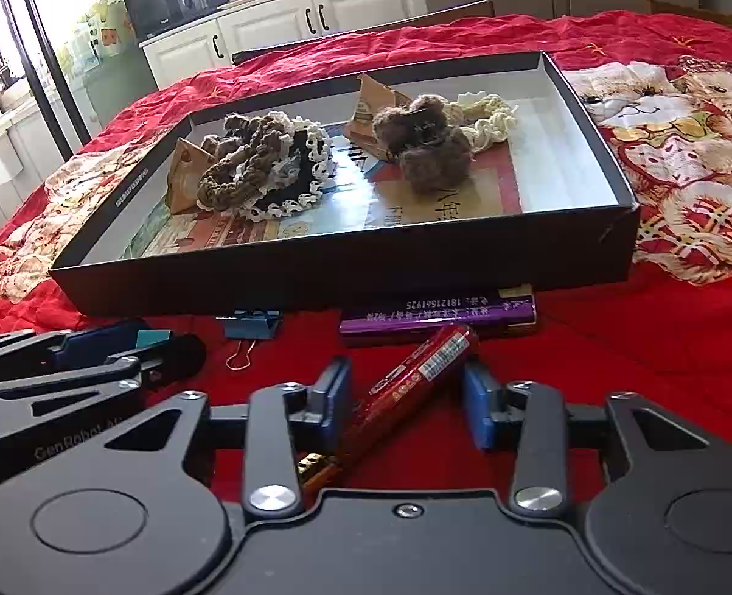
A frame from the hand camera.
how far is the surface at column 633, row 309 from the surface at column 285, row 321 in real life
The distance is about 154 millimetres.
What distance is the surface at column 633, row 309 from the camera at?
Roughly 161 millimetres from the viewpoint.
I want to know how far the surface at column 138, row 359 is from the surface at column 648, row 50.
approx 496 millimetres
Is the surface at column 674, row 274 located more distant from the camera compared to the surface at column 285, row 321?
nope
Compute the depth of the surface at column 648, row 50 in camera coordinates.
Its depth is about 342 millimetres.
Which has more distance from the camera: the surface at column 26, row 202 or the surface at column 211, row 140?
The surface at column 26, row 202 is more distant.
